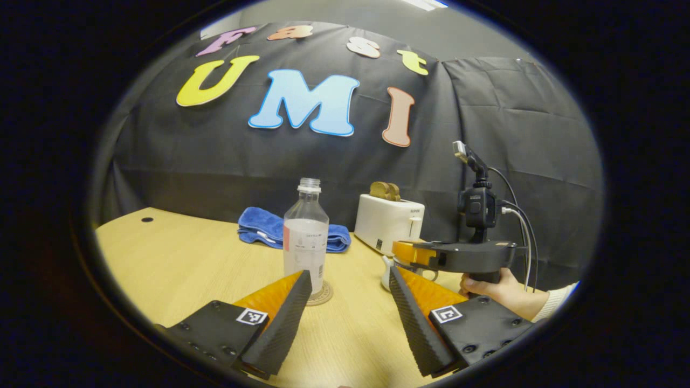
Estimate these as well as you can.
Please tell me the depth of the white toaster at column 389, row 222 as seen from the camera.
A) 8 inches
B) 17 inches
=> B) 17 inches
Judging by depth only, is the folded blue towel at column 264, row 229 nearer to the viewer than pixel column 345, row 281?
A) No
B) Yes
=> A) No
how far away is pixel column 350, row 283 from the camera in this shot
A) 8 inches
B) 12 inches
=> B) 12 inches
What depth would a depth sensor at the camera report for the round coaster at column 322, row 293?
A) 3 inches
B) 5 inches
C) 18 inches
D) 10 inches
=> D) 10 inches
